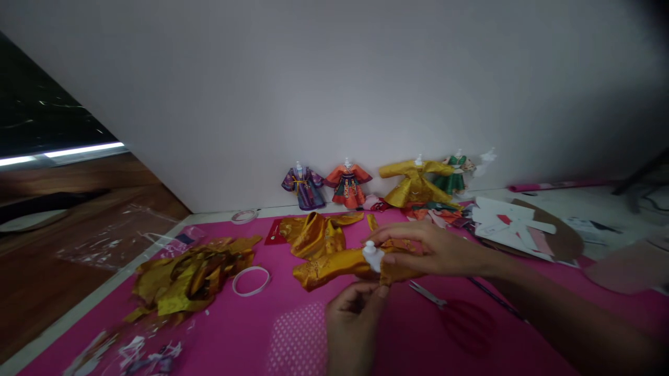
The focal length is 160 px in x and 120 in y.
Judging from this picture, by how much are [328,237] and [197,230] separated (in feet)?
1.509

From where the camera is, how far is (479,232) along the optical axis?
0.465 metres

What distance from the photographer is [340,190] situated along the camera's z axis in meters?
0.634

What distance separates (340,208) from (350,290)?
0.491 metres

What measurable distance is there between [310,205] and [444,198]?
48.5 centimetres

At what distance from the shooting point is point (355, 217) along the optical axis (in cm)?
58.4

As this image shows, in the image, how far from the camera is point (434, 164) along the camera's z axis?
0.553m

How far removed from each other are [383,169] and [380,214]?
0.716ft

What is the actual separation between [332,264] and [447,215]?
48.1cm

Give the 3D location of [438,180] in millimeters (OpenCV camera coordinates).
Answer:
(395, -52, 656)

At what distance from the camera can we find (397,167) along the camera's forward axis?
0.563 metres

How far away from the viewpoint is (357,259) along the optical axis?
0.204m

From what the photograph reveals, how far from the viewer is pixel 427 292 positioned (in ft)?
1.137

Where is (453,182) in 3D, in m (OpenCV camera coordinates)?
(0.428, -0.038, 0.617)

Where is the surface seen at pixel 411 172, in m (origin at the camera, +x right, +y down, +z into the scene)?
(0.240, -0.081, 0.555)

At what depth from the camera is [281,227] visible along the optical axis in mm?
575

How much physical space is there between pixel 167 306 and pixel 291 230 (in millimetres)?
322

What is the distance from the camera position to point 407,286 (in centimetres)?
35.9
